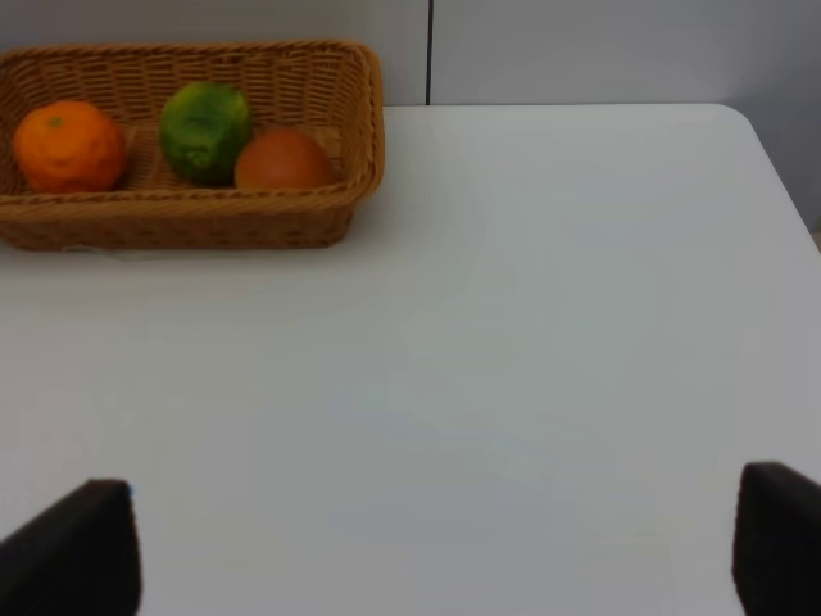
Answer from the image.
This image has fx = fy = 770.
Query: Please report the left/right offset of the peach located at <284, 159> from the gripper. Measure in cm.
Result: Left 8.8 cm
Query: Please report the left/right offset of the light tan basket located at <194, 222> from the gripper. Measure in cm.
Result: Left 14.6 cm
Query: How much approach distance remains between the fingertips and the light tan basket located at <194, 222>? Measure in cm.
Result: About 40.3 cm
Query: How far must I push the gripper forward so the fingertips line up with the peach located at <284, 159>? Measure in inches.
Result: About 17.0 in
